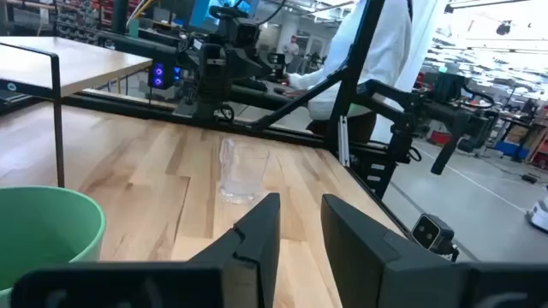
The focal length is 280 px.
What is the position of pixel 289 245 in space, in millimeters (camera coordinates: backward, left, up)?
(-346, -17, -111)

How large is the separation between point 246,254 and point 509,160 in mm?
5749

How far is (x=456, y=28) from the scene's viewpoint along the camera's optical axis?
13.950 ft

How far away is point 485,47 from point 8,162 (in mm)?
5431

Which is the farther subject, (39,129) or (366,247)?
(39,129)

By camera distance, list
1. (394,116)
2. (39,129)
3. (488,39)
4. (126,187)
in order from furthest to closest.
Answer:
(488,39) > (394,116) > (39,129) > (126,187)

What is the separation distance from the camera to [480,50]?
13.736 feet

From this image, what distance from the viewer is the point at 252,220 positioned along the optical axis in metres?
0.08

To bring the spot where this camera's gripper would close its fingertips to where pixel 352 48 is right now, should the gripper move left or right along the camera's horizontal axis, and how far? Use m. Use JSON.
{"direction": "right", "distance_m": 0.193}

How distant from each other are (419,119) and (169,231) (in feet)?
2.67

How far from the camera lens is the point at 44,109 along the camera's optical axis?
1.922ft

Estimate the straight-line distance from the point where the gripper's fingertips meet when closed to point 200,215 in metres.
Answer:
0.29

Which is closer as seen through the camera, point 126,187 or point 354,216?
point 354,216

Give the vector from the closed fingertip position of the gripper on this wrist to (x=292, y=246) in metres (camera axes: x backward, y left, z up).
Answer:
(-0.236, -0.010, -0.093)

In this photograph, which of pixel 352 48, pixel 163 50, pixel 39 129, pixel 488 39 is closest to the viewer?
pixel 39 129

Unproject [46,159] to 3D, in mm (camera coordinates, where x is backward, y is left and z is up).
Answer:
(-420, 352, -4)

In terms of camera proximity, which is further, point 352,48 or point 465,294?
point 352,48

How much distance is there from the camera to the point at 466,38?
423.3cm

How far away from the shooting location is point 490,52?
4.14 meters

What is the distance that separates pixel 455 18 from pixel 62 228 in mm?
5448

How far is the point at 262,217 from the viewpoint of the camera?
3.24 inches

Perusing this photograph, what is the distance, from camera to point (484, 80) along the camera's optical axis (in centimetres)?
425.1

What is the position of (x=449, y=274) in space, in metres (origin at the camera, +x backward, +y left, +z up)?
(-0.039, -0.025, -0.017)

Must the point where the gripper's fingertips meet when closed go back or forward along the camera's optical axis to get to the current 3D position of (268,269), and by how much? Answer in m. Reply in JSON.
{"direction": "back", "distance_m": 0.040}

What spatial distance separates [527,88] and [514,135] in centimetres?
69.8

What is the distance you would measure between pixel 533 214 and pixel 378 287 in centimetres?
368.3

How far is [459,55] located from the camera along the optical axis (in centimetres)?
431.4
